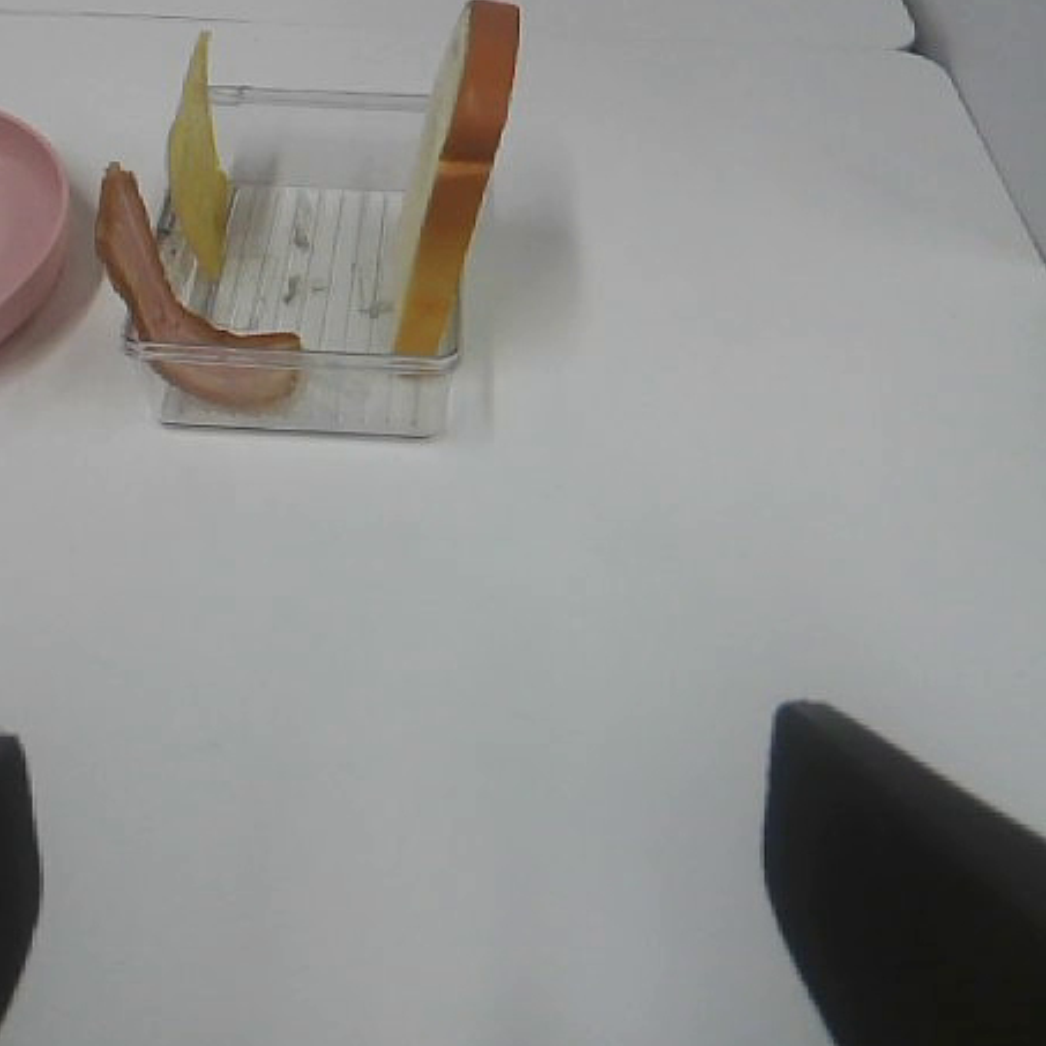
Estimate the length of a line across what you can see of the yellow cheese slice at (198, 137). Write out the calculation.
Real size ≈ 10.3 cm
Opposite edges: (198, 35), (198, 264)
Size in pixels = 264 - 35 = 229 px
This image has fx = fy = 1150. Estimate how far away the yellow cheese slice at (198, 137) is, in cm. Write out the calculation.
Distance = focal length * real size / size in pixels = 1150 * 10.3 / 229 = 51.7 cm
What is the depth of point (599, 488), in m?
0.46
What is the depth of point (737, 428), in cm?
48.6
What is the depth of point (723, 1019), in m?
0.34
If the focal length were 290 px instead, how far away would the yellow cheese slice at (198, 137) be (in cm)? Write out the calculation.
Distance = focal length * real size / size in pixels = 290 * 10.3 / 229 = 13.0 cm
